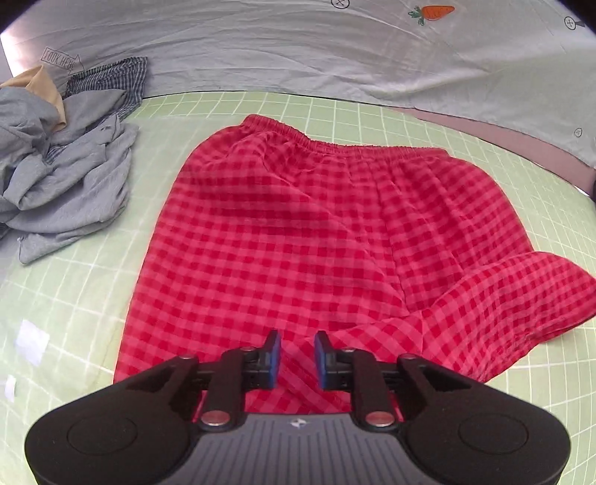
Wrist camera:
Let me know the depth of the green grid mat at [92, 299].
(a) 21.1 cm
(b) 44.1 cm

a

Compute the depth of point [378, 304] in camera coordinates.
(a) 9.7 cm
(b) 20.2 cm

b

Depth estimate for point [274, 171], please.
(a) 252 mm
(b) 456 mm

a

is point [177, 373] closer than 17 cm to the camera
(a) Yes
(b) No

a

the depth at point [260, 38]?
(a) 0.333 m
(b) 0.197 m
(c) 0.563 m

a

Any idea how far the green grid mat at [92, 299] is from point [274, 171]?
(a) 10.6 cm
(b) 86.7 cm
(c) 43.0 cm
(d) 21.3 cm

d

